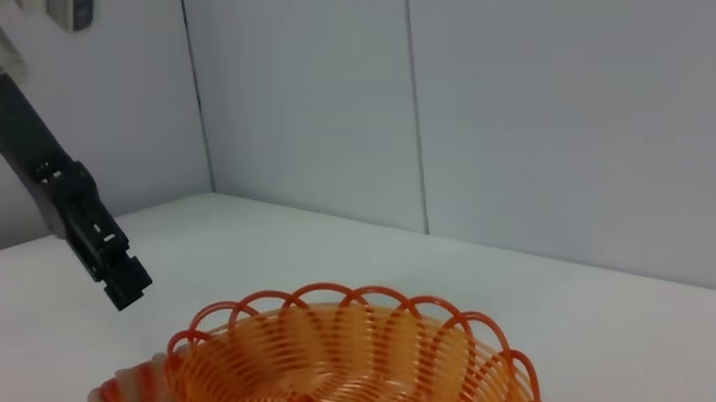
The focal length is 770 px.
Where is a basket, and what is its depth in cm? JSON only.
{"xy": [353, 401], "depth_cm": 40.1}
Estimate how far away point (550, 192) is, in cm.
59.1
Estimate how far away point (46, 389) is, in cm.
50.3
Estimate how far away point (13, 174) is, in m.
0.88
